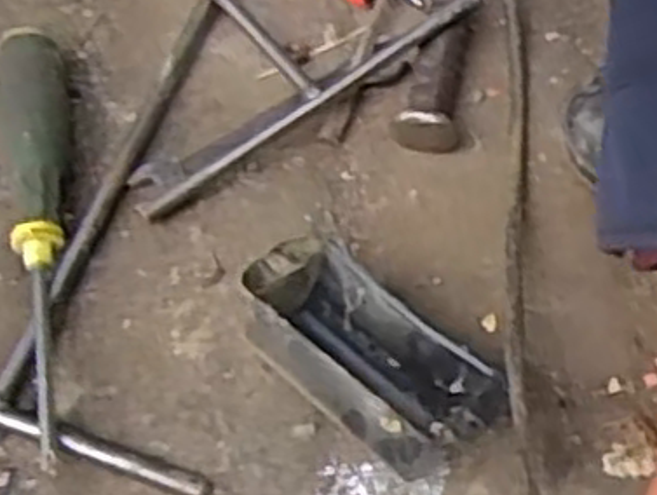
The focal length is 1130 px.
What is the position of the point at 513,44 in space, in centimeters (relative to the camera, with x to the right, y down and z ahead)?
(8.9, -9.8, 53.5)

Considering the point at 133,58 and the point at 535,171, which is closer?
the point at 535,171

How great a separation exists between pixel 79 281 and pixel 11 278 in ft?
0.094

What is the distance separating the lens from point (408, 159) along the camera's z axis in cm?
52.0

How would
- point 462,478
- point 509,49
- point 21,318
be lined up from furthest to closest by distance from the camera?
point 509,49
point 21,318
point 462,478

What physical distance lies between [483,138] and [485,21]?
6.8 cm

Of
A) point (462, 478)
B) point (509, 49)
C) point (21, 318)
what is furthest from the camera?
point (509, 49)

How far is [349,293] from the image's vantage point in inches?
18.10

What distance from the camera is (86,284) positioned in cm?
49.6

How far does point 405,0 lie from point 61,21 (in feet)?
0.572

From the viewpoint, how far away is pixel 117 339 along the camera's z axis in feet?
1.581

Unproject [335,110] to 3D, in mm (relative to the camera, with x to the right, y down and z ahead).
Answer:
(3, -64, 528)

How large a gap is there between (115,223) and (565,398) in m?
0.210

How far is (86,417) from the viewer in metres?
0.464

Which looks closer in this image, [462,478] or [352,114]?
[462,478]

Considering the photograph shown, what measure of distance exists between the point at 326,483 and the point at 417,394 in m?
0.049

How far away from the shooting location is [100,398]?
468 millimetres

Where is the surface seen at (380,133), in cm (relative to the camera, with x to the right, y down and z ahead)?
(2.5, -5.4, 53.0)

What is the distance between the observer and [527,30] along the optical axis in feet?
1.825

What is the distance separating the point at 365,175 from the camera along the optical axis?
0.520 metres

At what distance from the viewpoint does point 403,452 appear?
41.5cm

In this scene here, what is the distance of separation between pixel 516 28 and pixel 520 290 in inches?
5.82
